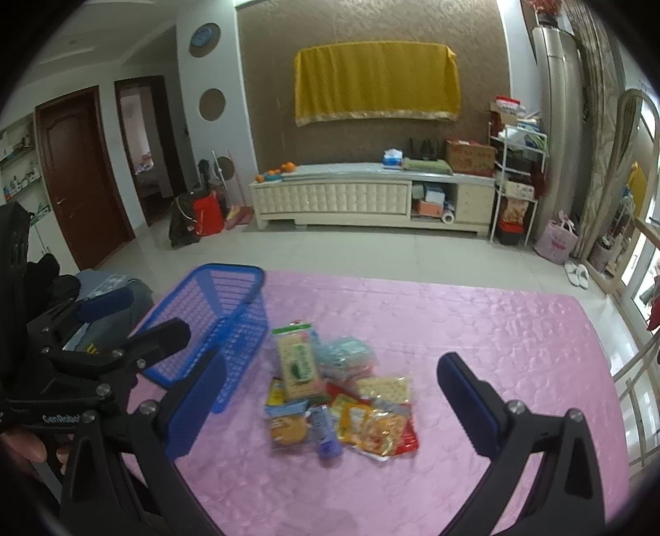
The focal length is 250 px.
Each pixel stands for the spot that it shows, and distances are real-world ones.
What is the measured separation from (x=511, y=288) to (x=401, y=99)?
4.287 feet

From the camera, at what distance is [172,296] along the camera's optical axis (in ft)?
1.283

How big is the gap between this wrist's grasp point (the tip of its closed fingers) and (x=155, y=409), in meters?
0.091

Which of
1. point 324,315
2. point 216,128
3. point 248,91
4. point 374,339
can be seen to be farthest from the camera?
point 216,128

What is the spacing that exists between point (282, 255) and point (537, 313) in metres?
1.347

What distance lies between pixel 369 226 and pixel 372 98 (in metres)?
0.884

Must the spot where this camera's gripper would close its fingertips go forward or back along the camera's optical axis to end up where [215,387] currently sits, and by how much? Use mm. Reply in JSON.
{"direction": "back", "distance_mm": 36}

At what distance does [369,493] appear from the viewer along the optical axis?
0.236 m

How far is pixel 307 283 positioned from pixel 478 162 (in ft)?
4.481

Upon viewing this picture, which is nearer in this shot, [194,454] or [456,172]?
[194,454]

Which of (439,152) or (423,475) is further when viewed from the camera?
(439,152)

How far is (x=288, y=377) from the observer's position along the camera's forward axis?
355mm

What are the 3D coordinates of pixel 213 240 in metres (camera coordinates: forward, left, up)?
(1.798, 0.918, 0.295)

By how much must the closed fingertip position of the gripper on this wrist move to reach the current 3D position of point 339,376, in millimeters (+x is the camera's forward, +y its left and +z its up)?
(235, -10, -111)

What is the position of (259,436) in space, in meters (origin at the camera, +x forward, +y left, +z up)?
(0.310, 0.107, -0.232)

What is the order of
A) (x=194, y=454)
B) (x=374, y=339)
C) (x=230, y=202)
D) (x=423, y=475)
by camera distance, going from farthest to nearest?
(x=230, y=202), (x=374, y=339), (x=194, y=454), (x=423, y=475)

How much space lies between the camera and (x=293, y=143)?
1.700 m

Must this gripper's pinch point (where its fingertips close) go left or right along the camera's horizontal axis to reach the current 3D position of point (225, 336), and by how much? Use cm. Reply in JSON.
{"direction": "left", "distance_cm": 14.8}

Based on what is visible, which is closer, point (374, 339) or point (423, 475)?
point (423, 475)

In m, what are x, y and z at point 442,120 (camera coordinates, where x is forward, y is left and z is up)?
(1.314, -0.726, 1.047)

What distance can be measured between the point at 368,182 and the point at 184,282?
4.254 feet

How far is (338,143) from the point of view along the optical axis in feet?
5.361

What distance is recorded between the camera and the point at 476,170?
4.193ft

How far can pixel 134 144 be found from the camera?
2.574m

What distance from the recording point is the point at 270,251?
156.9 centimetres

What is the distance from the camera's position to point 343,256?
144.0 cm

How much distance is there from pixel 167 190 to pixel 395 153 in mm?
3208
